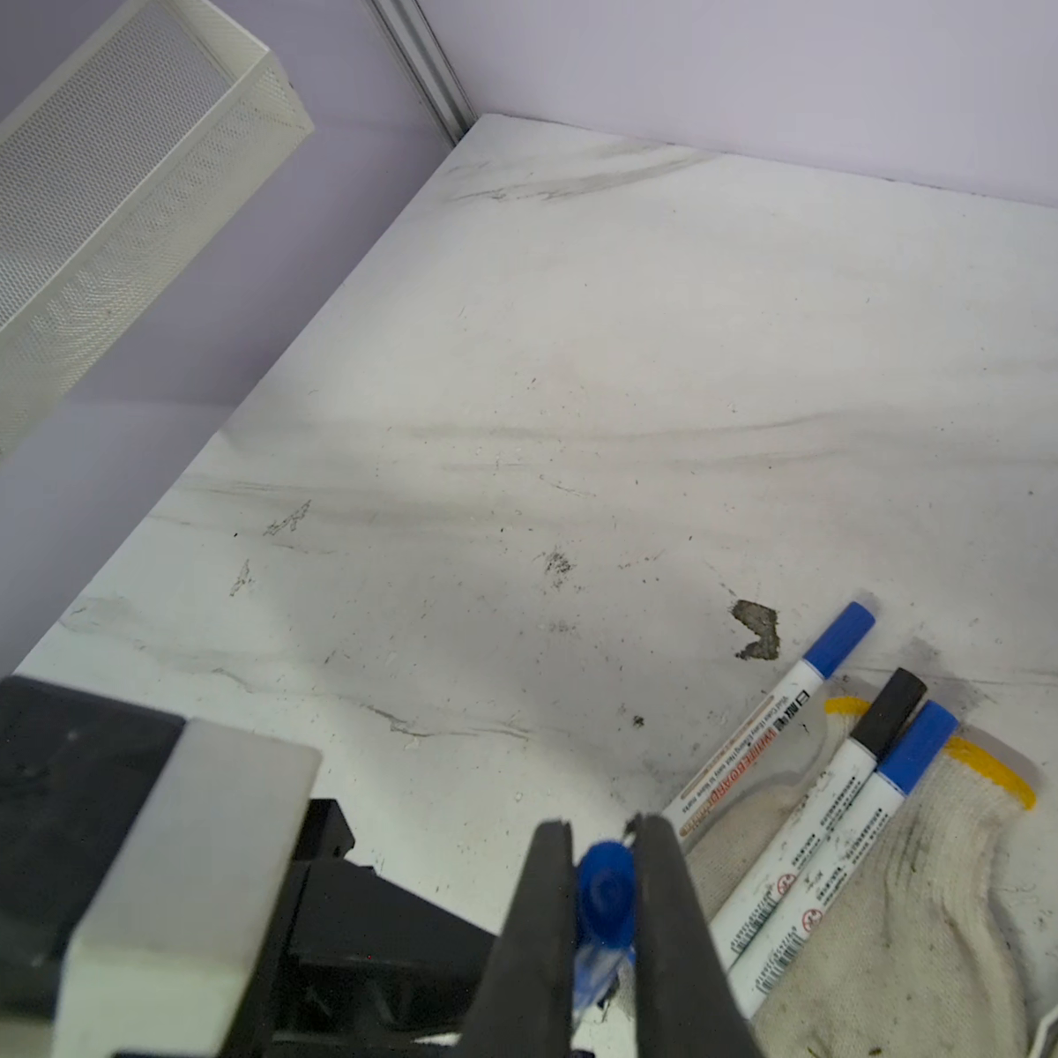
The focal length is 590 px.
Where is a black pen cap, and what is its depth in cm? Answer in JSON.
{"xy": [875, 733], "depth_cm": 23.6}
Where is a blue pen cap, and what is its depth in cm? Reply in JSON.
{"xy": [604, 868], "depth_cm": 8.1}
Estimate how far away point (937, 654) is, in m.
0.26
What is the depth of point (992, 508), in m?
0.27
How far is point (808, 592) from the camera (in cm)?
29.0
